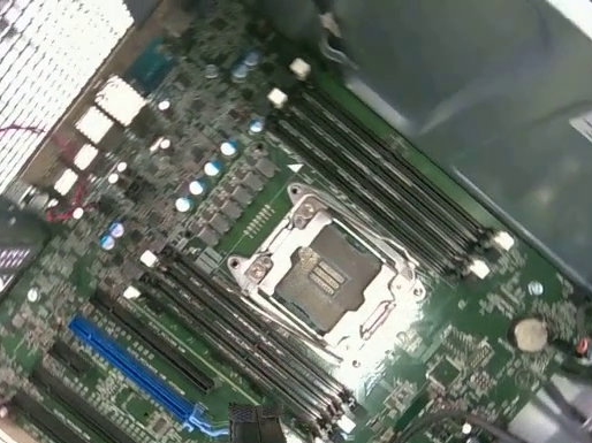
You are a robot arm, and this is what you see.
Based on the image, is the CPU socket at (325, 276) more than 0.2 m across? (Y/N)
N
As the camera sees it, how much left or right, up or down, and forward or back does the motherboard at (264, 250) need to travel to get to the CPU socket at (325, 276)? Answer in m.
right 0.036, down 0.016, back 0.001
